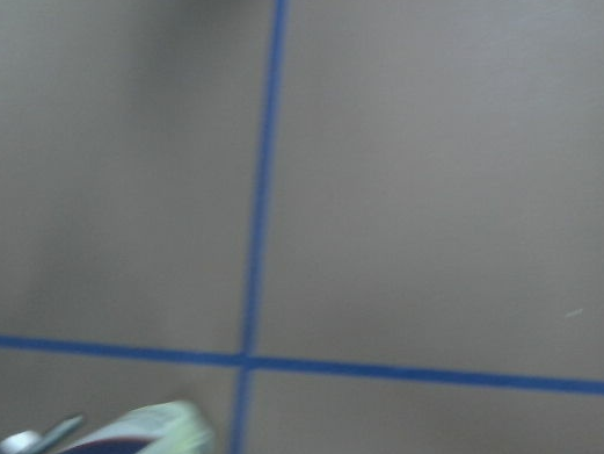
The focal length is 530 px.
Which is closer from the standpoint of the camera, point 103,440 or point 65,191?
point 103,440

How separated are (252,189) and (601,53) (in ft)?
0.983

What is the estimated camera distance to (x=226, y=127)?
1.508 feet

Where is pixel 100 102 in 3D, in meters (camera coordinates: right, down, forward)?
(-0.180, -0.111, 0.483)

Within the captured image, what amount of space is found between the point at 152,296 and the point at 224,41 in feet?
0.749

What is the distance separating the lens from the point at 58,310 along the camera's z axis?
472 millimetres

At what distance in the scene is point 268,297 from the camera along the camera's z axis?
17.35 inches

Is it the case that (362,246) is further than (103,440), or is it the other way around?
(362,246)

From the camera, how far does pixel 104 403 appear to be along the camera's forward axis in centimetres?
45.7

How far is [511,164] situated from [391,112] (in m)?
0.105

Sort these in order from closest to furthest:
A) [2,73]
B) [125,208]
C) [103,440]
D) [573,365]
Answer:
[103,440] < [573,365] < [125,208] < [2,73]

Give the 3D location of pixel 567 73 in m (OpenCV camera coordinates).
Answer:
(0.210, -0.121, 0.412)

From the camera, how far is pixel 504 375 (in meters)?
0.403

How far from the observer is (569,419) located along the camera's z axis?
0.392 metres

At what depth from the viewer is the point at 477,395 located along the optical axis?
406 mm

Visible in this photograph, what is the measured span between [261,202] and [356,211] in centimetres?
8.0

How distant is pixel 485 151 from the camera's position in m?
0.419

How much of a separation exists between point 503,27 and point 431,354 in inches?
10.58

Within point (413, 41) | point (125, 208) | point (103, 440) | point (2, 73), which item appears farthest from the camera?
point (2, 73)

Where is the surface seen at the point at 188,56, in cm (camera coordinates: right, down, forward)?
(-10.0, -15.0, 47.1)

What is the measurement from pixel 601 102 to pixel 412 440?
0.985 ft

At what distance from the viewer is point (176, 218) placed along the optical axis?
1.512 ft
